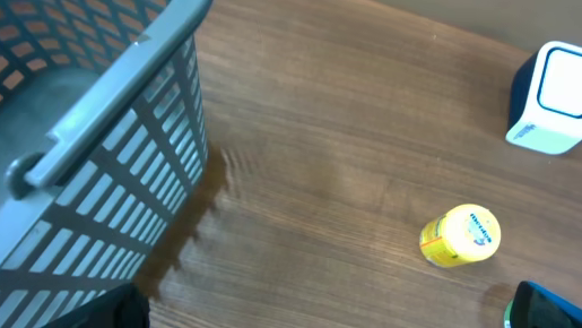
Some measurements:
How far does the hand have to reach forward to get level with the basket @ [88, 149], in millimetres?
75 millimetres.

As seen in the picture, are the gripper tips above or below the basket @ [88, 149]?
Below.

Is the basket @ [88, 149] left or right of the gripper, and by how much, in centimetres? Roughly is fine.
10 centimetres to the left.

